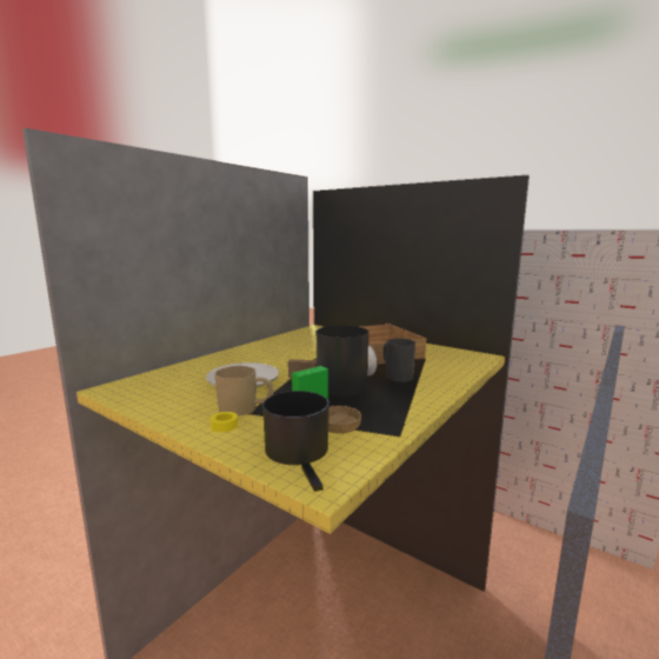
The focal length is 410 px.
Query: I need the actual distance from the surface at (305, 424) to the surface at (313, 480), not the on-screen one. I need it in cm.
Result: 8.5
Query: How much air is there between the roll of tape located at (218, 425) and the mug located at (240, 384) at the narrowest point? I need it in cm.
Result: 1.5
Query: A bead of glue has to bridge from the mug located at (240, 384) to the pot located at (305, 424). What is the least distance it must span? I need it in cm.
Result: 10.5
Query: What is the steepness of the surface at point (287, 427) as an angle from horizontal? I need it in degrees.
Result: 89
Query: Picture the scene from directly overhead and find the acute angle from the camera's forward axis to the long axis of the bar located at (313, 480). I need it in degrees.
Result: 21
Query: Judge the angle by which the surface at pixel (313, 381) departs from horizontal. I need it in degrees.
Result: 90
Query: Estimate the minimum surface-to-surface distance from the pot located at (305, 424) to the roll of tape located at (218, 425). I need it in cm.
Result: 8.6
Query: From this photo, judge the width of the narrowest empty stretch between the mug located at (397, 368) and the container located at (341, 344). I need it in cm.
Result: 6.7
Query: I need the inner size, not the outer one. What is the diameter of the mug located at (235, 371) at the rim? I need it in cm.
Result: 7.8
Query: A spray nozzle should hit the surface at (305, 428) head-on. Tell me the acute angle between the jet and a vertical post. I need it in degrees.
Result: 89
